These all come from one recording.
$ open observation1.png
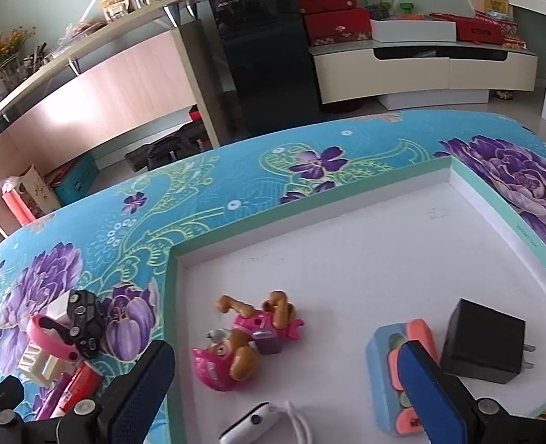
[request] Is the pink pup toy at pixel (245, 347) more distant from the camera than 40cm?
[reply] no
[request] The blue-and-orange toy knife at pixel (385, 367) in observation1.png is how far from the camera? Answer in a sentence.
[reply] The depth is 15.4cm.
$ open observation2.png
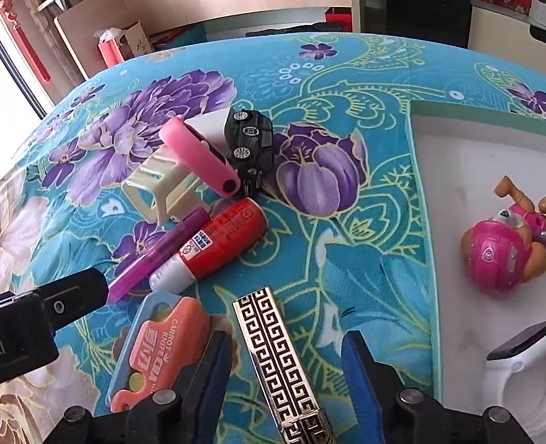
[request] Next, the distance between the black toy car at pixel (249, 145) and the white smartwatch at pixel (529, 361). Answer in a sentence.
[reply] I'd say 19.1cm.
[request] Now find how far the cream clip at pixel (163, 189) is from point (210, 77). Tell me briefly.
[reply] 22.0cm
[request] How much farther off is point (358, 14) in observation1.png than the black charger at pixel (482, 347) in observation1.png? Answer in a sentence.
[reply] It's 100.3cm deeper.
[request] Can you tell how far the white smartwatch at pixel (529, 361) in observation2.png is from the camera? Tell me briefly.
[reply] 7.9cm from the camera.
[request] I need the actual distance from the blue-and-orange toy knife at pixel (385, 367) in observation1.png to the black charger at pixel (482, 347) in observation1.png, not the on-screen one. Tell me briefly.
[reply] Somewhere around 6.1cm.
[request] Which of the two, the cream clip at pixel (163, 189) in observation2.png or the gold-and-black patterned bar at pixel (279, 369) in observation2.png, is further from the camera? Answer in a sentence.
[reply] The farther one is the cream clip.
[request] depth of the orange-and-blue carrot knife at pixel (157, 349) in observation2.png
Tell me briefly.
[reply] Roughly 12.9cm from the viewpoint.
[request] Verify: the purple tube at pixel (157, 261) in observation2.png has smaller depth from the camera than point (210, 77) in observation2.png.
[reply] yes
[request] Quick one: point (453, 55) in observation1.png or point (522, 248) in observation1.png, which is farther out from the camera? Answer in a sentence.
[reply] Point (453, 55) in observation1.png is further.
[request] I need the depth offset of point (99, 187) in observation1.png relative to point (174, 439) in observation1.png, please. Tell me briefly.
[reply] Approximately 136.5cm.
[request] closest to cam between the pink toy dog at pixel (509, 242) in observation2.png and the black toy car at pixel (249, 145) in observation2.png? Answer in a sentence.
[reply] The pink toy dog is nearer.
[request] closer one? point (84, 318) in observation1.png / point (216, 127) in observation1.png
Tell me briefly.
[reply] Point (84, 318) in observation1.png, by the look of it.
